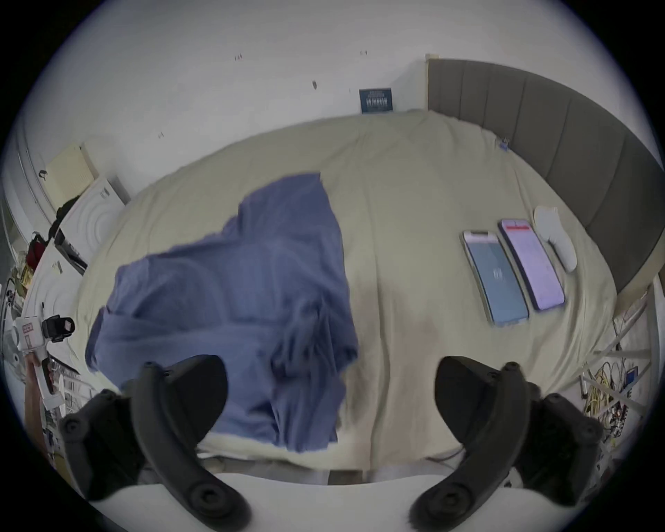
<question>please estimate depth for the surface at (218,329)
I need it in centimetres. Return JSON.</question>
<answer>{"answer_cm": 22}</answer>
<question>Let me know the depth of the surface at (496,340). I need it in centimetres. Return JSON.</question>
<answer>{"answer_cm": 16}</answer>
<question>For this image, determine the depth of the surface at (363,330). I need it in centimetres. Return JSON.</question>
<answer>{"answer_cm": 20}</answer>
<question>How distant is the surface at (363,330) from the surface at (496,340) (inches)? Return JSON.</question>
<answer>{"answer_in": 6}</answer>
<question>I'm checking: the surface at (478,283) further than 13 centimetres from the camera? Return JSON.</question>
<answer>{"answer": true}</answer>
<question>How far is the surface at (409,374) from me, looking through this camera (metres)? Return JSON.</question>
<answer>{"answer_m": 0.17}</answer>
